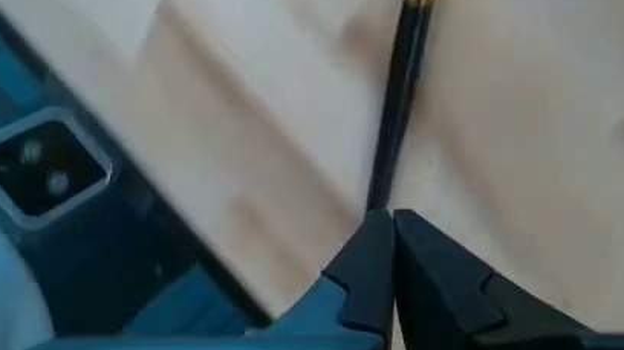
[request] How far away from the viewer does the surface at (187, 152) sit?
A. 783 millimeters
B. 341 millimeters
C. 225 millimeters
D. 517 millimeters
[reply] C
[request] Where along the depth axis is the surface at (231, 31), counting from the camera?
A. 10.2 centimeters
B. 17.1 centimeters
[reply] B
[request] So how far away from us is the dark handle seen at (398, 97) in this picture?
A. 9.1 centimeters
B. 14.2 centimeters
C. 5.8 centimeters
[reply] B
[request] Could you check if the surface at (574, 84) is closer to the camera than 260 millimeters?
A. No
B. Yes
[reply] B
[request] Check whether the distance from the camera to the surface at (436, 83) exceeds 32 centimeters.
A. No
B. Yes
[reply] A
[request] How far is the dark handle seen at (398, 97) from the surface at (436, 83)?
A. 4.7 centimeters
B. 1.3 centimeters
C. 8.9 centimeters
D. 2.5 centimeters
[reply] B
